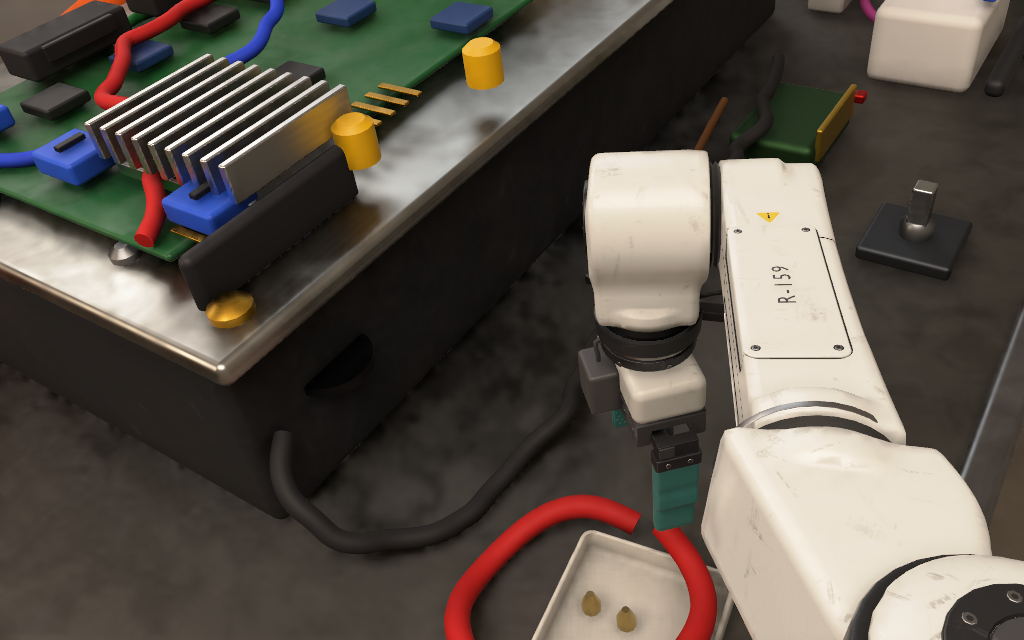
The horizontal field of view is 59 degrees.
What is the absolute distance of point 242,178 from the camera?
69.1cm

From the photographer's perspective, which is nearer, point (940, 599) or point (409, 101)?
point (940, 599)

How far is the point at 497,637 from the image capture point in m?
0.716

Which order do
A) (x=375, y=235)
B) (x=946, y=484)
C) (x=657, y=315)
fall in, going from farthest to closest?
1. (x=375, y=235)
2. (x=657, y=315)
3. (x=946, y=484)

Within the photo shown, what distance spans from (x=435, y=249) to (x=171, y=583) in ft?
1.269

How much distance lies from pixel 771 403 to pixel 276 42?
0.819 metres

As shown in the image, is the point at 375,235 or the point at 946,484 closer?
the point at 946,484

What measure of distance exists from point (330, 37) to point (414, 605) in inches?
23.99

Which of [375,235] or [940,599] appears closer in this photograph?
[940,599]

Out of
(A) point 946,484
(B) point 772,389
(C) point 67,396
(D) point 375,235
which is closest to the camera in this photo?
(A) point 946,484

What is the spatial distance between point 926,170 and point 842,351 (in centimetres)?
86.8

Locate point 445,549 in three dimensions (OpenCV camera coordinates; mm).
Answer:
(-58, 200, 784)

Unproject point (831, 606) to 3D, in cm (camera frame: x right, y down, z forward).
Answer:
(9.5, 8.5, 26.9)

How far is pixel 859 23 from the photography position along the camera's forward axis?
1.451 meters

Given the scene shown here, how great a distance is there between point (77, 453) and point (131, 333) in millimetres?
317

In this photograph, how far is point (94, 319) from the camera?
2.314 ft

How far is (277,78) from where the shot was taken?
779mm

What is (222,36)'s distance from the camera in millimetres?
1026

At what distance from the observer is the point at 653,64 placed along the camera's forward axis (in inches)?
46.20

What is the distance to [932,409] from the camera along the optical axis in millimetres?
839

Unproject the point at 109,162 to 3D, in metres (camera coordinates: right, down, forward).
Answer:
(-0.356, -0.139, 0.798)

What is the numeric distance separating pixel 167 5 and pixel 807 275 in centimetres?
90.6

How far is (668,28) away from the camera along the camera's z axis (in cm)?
117.9
